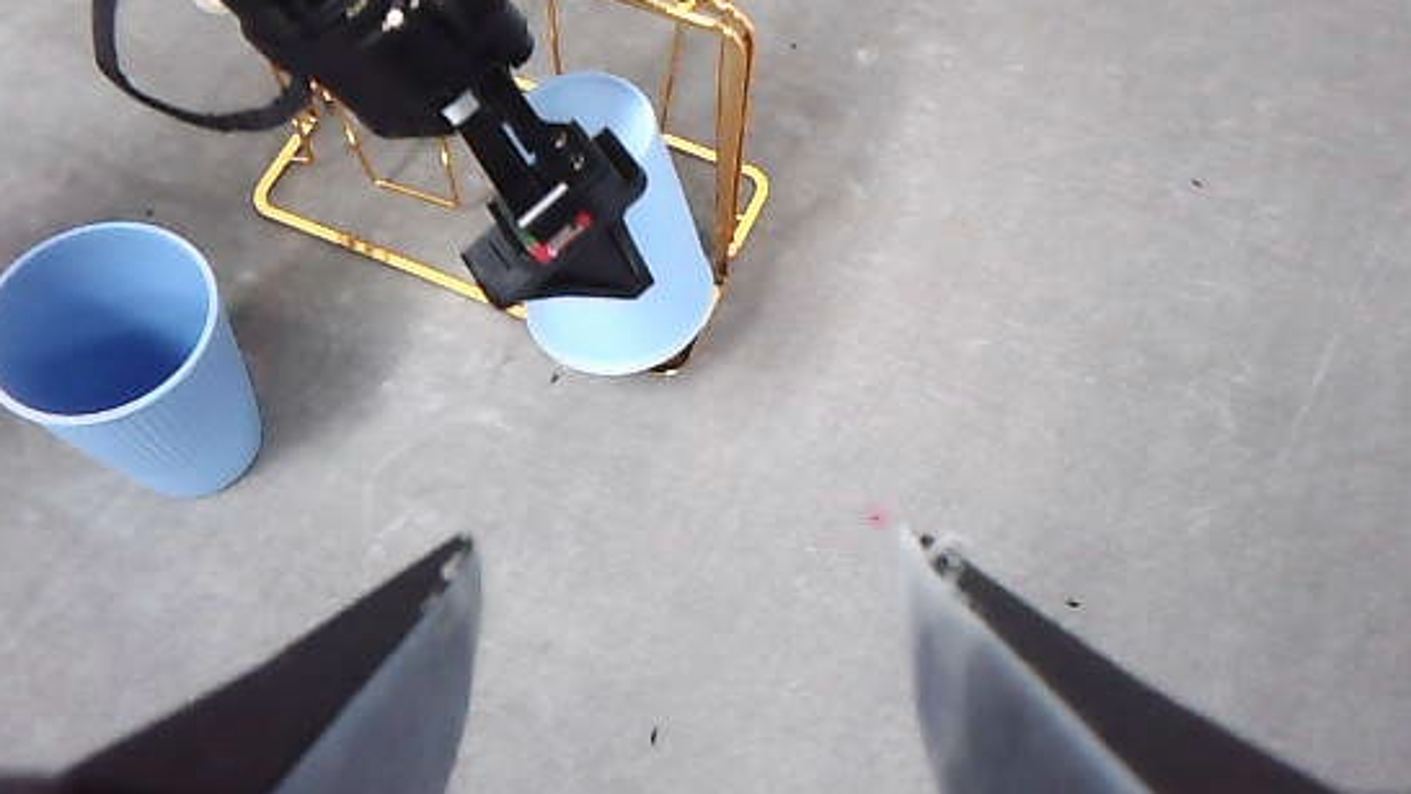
For the upright cup, the width is one hundred nine millimetres.
The upright cup sits four hundred eighty millimetres from the camera.
